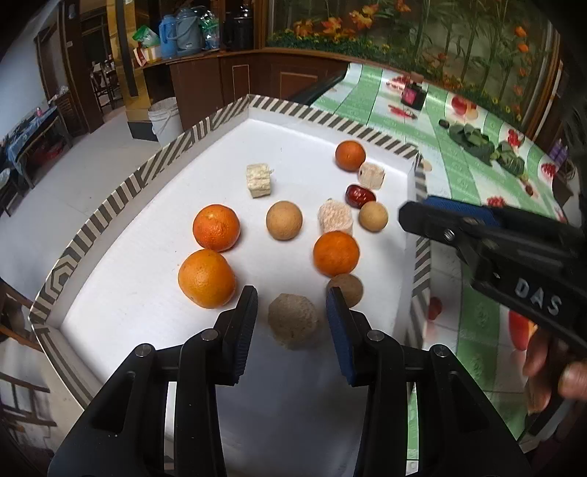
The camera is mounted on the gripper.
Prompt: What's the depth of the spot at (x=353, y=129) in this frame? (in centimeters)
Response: 23.3

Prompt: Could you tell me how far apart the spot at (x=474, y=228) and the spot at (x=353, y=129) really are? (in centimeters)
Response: 20.2

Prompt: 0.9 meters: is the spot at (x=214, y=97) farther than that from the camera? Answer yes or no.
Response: Yes

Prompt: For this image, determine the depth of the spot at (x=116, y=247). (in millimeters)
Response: 142

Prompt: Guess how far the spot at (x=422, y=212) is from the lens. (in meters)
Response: 0.109

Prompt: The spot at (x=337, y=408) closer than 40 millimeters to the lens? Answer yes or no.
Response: No

